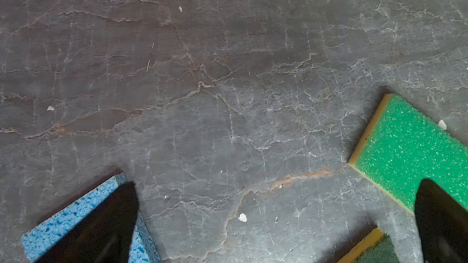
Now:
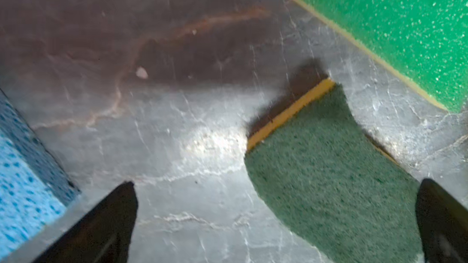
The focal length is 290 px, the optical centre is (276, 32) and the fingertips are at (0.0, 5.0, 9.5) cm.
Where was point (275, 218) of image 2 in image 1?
out of view
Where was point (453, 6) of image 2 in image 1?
[463, 176]
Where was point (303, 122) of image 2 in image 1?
out of view
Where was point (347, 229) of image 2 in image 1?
out of view
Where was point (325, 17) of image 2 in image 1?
[374, 181]
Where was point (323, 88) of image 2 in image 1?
[375, 237]
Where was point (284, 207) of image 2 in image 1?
out of view
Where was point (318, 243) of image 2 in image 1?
out of view
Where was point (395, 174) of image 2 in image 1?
out of view
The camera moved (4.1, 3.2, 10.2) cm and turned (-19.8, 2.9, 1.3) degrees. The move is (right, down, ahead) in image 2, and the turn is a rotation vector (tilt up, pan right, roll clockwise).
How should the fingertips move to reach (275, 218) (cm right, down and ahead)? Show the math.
In image 1: out of view, so can't triangulate
Depth ≈ 18.3 cm
Right of the camera ≈ -0.1 cm
Down from the camera ≈ 11.0 cm
Offset = (right, down, depth) − fingertips = (-0.1, 11.0, 18.3) − (0.0, 5.0, 9.5) = (-0.1, 6.0, 8.8) cm
Would closing now pinch that exact spot? no
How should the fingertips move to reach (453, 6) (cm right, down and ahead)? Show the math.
In image 1: (463, 176)
Lens distortion: small, but non-square pixels can throw off triangulation
Depth ≈ 16.3 cm
Right of the camera ≈ 10.0 cm
Down from the camera ≈ -1.3 cm
Offset = (right, down, depth) − fingertips = (10.0, -1.3, 16.3) − (0.0, 5.0, 9.5) = (10.0, -6.3, 6.8) cm
Would closing now pinch that exact spot? no
